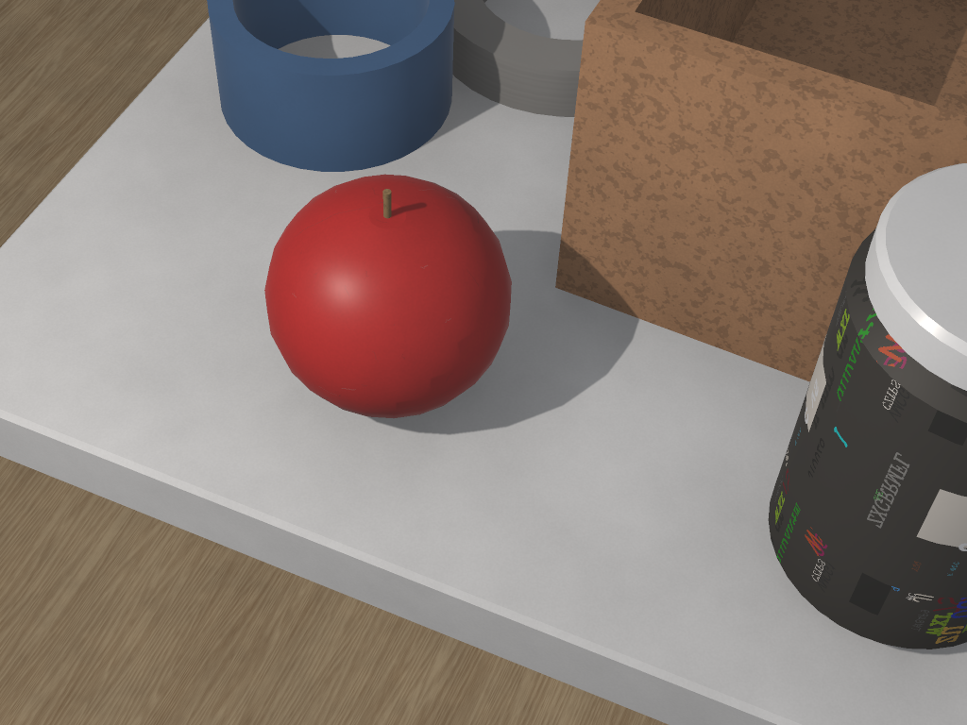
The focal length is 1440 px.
**From where the camera is, is the spot at <359, 277> the more distant one compared to the spot at <246, 140>? Yes or no?**
No

**what's the gap in depth from the spot at <302, 327> to the spot at <716, 12>
In cm, please.**
11.9 centimeters

**Which one's nearer, the spot at <954, 12> or the spot at <647, 184>?**
The spot at <647, 184>

**Length of the straight line joining the spot at <716, 12> and the spot at <415, 328>? In cm, please.**
21.1 centimeters

**What is the depth value of the spot at <415, 328>? In cm, please.**
43.6 centimeters

